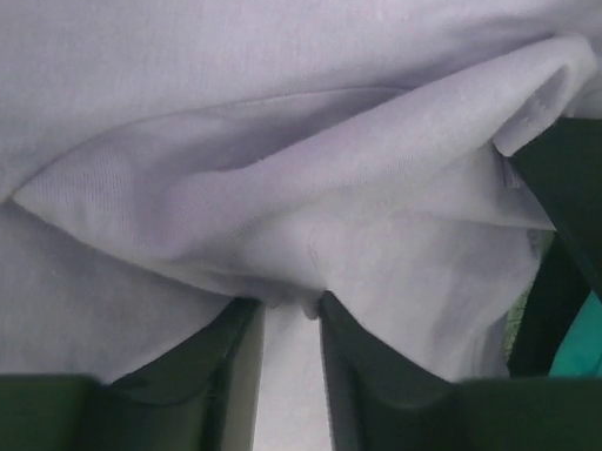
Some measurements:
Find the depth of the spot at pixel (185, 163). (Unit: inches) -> Approximately 4.7 in.
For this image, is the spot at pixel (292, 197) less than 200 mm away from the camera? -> Yes.
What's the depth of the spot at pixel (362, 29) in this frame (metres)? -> The depth is 0.132 m.
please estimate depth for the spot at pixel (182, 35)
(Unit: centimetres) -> It's roughly 10.9 cm from the lens.
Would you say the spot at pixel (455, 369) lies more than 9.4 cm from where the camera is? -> Yes.
